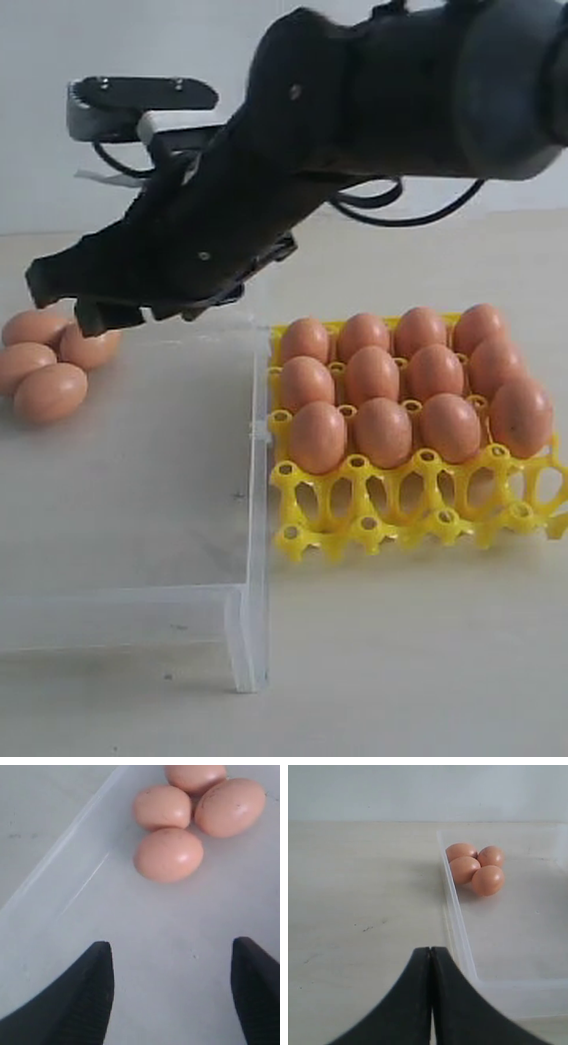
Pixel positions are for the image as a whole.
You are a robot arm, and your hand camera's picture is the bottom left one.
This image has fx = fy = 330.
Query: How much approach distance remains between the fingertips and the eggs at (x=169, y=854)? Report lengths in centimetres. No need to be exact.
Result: Approximately 14 cm.
